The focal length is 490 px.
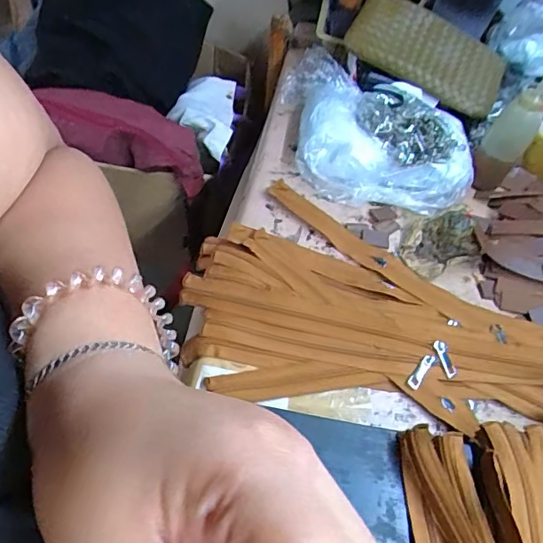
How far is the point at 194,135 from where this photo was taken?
704mm

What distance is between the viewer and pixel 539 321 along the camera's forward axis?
20.14 inches

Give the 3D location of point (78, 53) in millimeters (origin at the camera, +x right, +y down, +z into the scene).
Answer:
(-285, -321, 729)

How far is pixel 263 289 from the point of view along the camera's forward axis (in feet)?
1.521

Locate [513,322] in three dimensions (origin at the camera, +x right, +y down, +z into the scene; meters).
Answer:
(0.242, 0.051, 0.495)

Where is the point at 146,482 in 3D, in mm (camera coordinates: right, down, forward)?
(-32, 54, 127)

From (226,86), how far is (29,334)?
27.36 inches

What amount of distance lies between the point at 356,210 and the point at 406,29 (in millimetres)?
271

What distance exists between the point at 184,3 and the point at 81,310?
803 millimetres

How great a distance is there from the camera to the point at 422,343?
457 millimetres

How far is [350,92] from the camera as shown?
0.605m

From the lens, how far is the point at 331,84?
610 millimetres

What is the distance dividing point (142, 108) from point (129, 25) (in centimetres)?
16.1

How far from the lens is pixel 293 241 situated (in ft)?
1.724

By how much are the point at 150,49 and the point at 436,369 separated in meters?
0.651

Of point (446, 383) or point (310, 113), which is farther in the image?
point (310, 113)

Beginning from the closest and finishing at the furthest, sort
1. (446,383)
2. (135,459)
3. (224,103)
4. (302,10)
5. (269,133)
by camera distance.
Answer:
1. (135,459)
2. (446,383)
3. (269,133)
4. (224,103)
5. (302,10)

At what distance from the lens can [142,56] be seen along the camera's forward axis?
31.25 inches

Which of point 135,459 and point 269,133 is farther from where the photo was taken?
point 269,133

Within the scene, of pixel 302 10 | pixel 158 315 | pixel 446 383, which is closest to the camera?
pixel 158 315

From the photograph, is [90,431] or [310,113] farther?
[310,113]

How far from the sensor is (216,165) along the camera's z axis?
0.731 metres

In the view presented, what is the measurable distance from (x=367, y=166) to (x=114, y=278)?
0.397m
